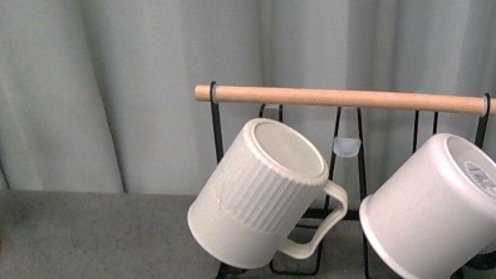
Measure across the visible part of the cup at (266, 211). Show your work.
True size ~ 11.7 cm
Edges: (231, 265), (312, 143)
Size in pixels = sqrt((312 - 231)**2 + (265 - 143)**2) = 146 px
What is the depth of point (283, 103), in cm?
41.3
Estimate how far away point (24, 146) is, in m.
0.561
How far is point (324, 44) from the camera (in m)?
0.495
